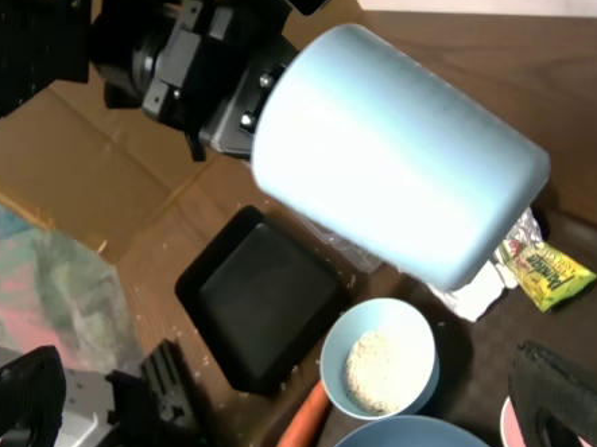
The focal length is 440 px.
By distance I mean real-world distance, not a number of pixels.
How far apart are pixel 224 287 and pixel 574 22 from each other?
0.628 m

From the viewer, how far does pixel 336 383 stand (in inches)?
17.67

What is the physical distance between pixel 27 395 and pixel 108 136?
0.872 meters

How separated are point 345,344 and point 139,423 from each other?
23.0cm

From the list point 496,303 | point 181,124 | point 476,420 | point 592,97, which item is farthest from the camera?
point 592,97

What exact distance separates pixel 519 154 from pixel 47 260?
973 millimetres

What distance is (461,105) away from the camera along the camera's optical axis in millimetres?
144

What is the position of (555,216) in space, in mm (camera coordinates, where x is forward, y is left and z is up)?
(455, -265, 8)

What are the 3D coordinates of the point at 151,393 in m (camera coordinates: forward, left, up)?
(0.499, 0.169, -0.196)

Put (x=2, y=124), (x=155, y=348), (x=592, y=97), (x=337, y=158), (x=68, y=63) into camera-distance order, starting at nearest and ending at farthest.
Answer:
1. (x=337, y=158)
2. (x=68, y=63)
3. (x=592, y=97)
4. (x=155, y=348)
5. (x=2, y=124)

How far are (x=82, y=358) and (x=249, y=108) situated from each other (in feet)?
3.363

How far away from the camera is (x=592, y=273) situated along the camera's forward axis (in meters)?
0.394

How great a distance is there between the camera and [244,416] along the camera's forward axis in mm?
526

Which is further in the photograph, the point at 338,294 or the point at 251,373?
the point at 251,373

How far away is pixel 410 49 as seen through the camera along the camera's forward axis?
2.599 ft

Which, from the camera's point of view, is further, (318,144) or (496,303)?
(496,303)

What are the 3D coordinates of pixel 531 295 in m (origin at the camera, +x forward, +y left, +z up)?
(0.408, -0.215, -0.067)

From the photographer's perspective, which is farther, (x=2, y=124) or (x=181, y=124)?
(x=2, y=124)

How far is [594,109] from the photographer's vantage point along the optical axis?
0.505m

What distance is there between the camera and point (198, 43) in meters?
0.200

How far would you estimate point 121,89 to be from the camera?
0.266 m

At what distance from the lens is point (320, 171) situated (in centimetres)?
14.6

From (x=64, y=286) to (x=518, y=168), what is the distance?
3.290 ft
